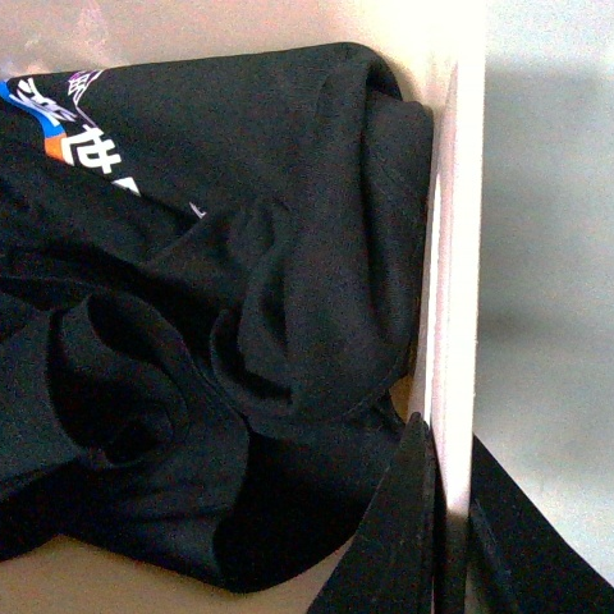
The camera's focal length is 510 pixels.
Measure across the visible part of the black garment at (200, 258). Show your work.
Actual size ≈ 22.6 cm
Opposite edges: (200, 60), (200, 578)
Size in the image = 578 - 60 = 518 px
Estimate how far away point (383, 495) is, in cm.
7.5
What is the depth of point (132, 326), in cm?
24.1
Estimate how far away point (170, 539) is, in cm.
23.8
